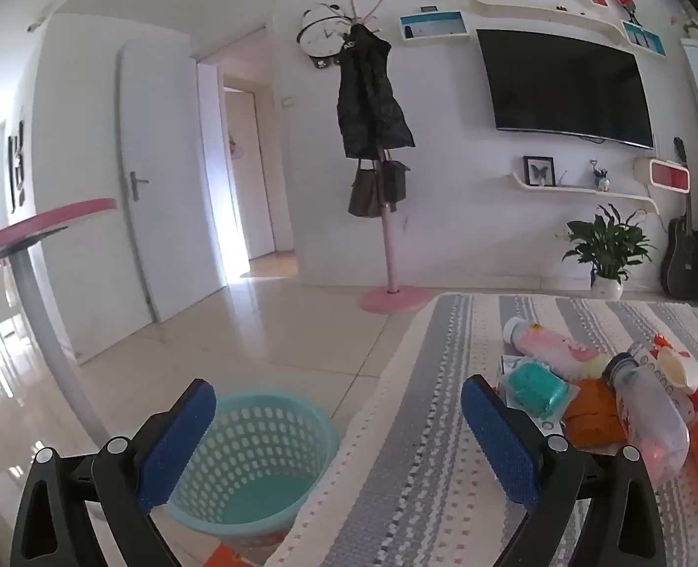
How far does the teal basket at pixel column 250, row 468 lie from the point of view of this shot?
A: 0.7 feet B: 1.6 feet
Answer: B
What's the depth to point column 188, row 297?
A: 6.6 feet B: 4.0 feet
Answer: A
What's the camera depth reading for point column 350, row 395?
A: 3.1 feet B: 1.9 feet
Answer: A
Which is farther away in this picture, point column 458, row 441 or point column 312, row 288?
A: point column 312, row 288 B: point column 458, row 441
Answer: A
